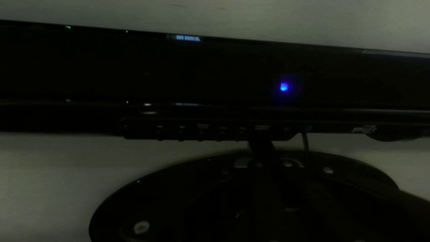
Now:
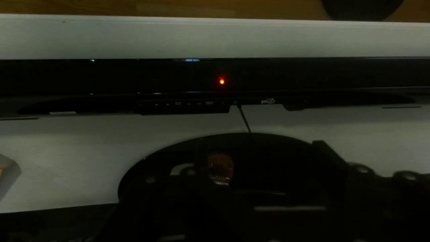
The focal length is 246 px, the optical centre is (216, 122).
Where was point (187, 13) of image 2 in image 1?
out of view
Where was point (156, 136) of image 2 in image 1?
[156, 151]
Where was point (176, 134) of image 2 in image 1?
[188, 148]
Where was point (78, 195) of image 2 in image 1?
[26, 230]
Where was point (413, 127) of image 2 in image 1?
out of view
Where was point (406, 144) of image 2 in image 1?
out of view
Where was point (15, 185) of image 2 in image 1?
out of view
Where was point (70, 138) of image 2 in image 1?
[8, 147]
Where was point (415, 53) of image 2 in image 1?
out of view
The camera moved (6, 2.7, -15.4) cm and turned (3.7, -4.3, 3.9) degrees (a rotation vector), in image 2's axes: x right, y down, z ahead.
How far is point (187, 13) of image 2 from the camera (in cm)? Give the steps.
Match in image 1: out of view, so can't triangulate
Depth by eye ≈ 93.8 cm
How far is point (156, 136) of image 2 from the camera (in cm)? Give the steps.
Match in image 1: (156, 151)
Lens distortion: small
Corrected for the turn = (156, 151) rotated by (-3.7, 4.3, -3.9) degrees = (177, 170)
Parallax in y = 170 - 136 = 34 px
Pixels from centre = 170 - 122 = 48 px
Depth = (focal length × move down - pixels from centre × move ahead) / parallax = (246 × 2.7 - 48 × (-15.4)) / 34 = (664.2 - (-739.2)) / 34 = 1403.4 / 34 = 41.3 cm
